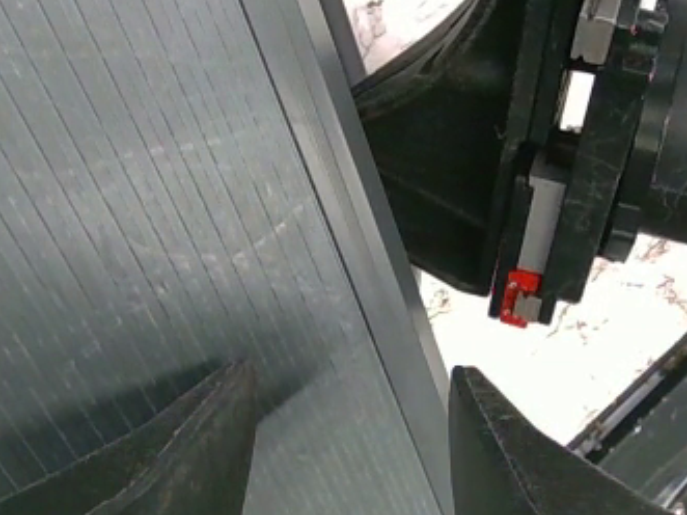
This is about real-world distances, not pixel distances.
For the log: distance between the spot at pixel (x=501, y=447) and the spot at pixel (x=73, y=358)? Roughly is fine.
~3 in

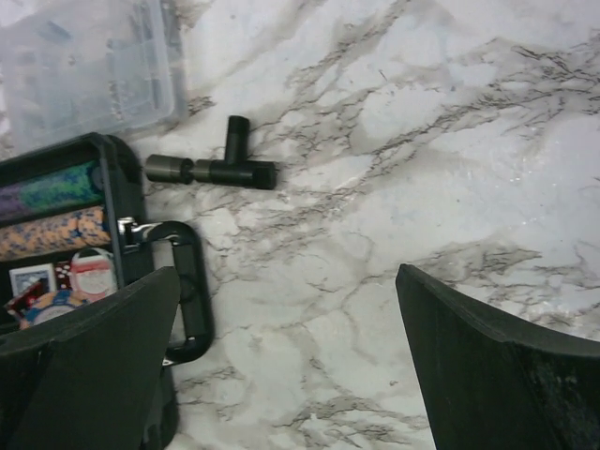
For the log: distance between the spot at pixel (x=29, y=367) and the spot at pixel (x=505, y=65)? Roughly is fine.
~13 in

